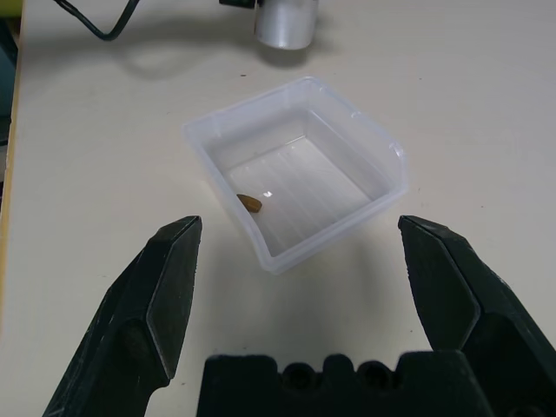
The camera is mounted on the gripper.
**Question:** If you measured straight from the box near <300, 169> to pixel <551, 81> with a ruler, what would you get?
a. 251 mm
b. 145 mm
**Answer:** a

**Question:** Depth-wise, the box near <300, 169> or pixel <48, 324>: which comes first?
a. pixel <48, 324>
b. the box near <300, 169>
**Answer:** a

**Question:** Does pixel <102, 158> sit beyond the 600 mm mark from the camera?
a. Yes
b. No
**Answer:** b

**Question:** Quick sanity check: pixel <551, 81> more than 600 mm out from the camera?
a. No
b. Yes
**Answer:** a

**Question:** Could you estimate how much farther pixel <110, 129> is from the camera than pixel <289, 324>?
a. 57 mm
b. 87 mm
c. 132 mm
d. 38 mm
**Answer:** b

**Question:** Pixel <158, 139> from pixel <283, 135>, distance?
a. 27 mm
b. 94 mm
c. 50 mm
d. 14 mm
**Answer:** b

**Question:** Tell me the distance between the camera and pixel <283, 135>.
a. 414 mm
b. 250 mm
**Answer:** b

**Question:** is the camera less than 100 mm away from pixel <158, 139>
a. Yes
b. No
**Answer:** b

